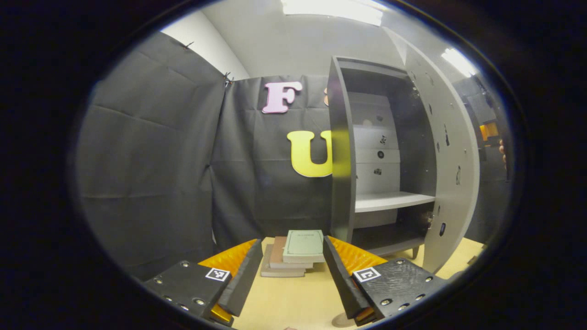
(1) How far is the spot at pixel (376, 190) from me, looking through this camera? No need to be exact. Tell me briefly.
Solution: Along the camera's viewing axis, the spot at pixel (376, 190) is 27 inches out.
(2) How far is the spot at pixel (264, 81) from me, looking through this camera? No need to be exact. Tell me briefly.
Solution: Along the camera's viewing axis, the spot at pixel (264, 81) is 42 inches out.
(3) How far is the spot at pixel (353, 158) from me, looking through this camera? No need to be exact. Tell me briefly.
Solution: Along the camera's viewing axis, the spot at pixel (353, 158) is 16 inches out.
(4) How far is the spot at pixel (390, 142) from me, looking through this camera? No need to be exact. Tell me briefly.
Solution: Along the camera's viewing axis, the spot at pixel (390, 142) is 28 inches out.
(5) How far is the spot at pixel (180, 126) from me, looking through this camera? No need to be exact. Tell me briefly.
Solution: Along the camera's viewing axis, the spot at pixel (180, 126) is 25 inches out.
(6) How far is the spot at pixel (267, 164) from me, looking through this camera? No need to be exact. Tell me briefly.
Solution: Along the camera's viewing axis, the spot at pixel (267, 164) is 36 inches out.
